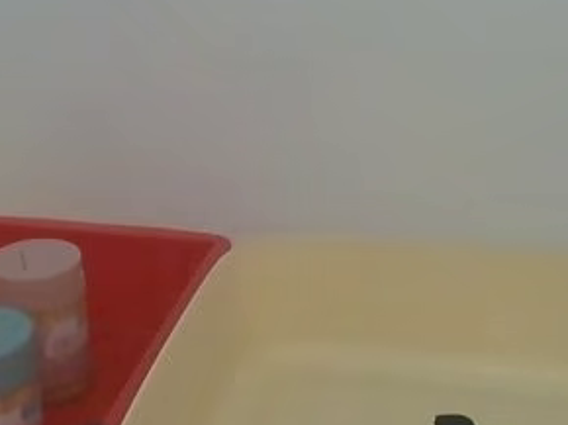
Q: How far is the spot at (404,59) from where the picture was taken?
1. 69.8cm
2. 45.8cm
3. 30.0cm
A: 2.
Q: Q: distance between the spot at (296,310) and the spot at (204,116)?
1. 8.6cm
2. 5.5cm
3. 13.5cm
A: 3.
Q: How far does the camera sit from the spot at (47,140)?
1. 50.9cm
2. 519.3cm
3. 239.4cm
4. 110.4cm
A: 1.
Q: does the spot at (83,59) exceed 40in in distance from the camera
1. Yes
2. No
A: 2.
